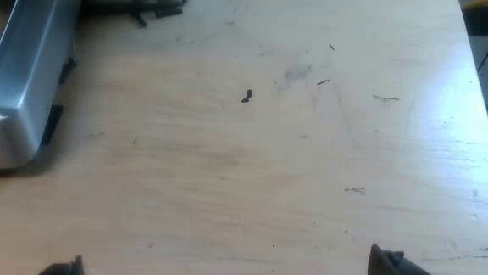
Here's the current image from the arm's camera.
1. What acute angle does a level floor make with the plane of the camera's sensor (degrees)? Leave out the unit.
39
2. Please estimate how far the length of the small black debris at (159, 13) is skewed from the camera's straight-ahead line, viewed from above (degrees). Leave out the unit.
84
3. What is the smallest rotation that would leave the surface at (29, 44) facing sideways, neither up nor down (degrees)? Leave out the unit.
79
